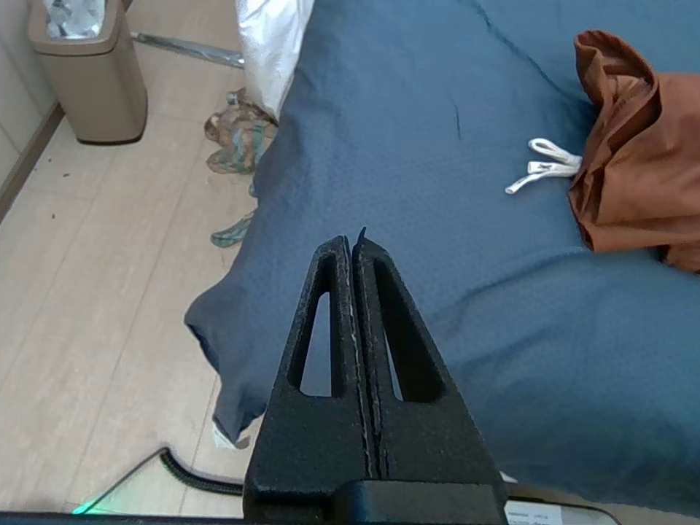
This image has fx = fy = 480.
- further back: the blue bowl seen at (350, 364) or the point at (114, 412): blue bowl not found
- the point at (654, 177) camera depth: 47 cm
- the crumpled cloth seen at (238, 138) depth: 117 cm
